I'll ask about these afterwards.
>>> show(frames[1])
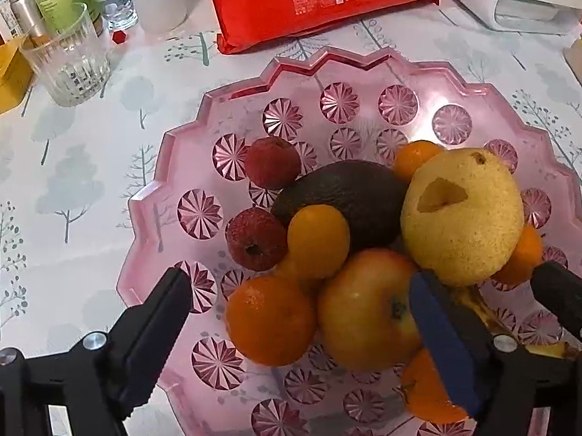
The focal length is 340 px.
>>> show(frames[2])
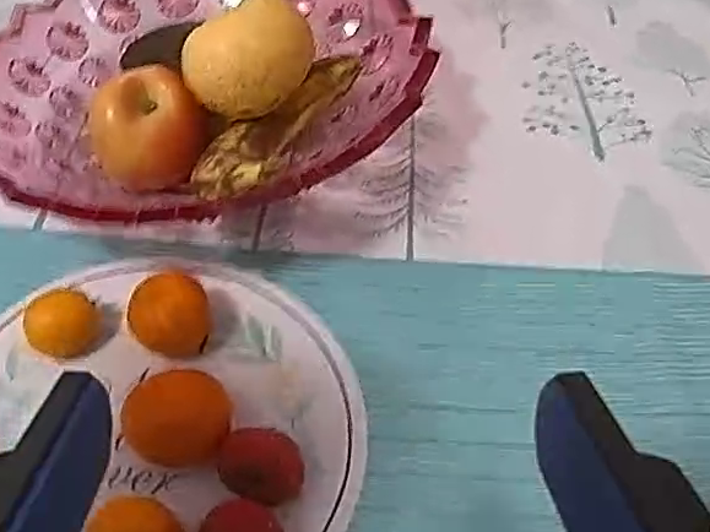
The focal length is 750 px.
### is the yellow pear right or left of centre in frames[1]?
right

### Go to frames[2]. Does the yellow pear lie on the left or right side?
left

